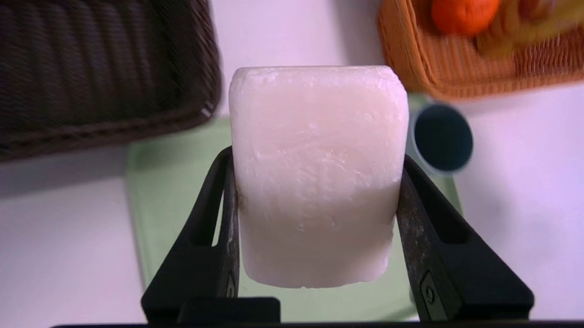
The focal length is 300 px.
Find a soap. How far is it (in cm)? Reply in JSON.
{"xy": [319, 116], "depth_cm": 10.0}
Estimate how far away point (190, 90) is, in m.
0.261
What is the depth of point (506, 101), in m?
0.460
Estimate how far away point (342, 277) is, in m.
0.121
